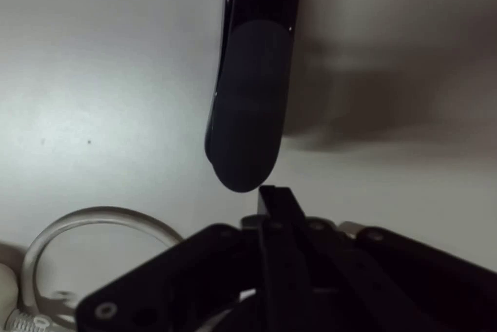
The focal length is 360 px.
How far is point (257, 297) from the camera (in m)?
0.09
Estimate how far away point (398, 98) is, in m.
0.24
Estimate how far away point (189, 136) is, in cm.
24.3
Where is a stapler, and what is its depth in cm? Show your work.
Location: (252, 105)
Edges: (216, 85), (287, 95)
Apparent span = √((287 - 216)² + (95 - 85)²) = 72 px
Real span ≈ 3.6 cm
Depth = focal length · real span / apparent span = 360 · 3.6 / 72 = 18.0 cm
